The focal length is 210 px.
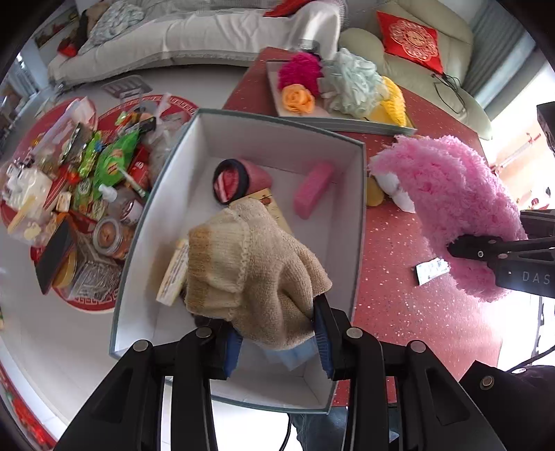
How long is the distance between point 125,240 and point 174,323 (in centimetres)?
26.8

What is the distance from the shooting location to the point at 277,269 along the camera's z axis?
0.078 m

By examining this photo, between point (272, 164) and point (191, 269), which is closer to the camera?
point (191, 269)

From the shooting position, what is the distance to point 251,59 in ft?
2.848

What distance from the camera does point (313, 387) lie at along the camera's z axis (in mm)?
185

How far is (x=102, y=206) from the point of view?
15.86 inches

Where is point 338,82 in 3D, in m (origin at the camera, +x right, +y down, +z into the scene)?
(0.098, -0.259, 0.279)

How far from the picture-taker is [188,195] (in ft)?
0.883

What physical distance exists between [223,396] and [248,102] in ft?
1.458

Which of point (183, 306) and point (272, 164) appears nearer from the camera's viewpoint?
point (183, 306)

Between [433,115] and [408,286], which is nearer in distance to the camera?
[408,286]

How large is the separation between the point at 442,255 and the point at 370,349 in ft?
0.420

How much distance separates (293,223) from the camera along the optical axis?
28.6 centimetres

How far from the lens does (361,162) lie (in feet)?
0.715

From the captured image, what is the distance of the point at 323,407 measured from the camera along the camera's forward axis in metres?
0.142

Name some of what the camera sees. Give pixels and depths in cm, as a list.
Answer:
- rolled pink-and-black sock (236, 179): 24.5 cm
- red speckled bench (399, 278): 28.2 cm
- pink rectangular sponge (312, 194): 25.3 cm
- beige knitted glove (250, 274): 7.3 cm

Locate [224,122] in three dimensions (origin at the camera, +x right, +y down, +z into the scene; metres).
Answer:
(-0.068, -0.141, 0.230)

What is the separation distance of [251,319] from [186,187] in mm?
227
